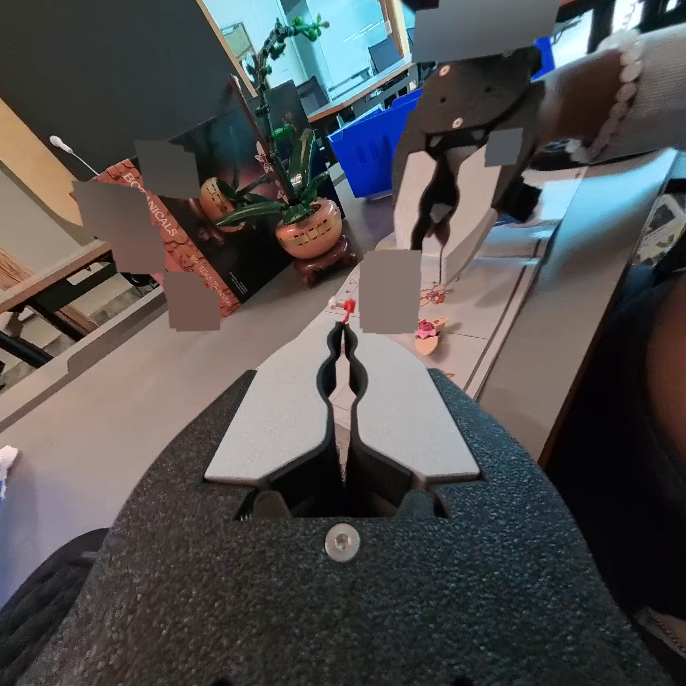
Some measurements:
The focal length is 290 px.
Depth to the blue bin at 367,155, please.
453mm.
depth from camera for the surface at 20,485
294mm.
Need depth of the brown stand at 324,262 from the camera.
341mm.
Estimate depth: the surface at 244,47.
3970mm.
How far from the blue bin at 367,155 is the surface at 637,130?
334mm.
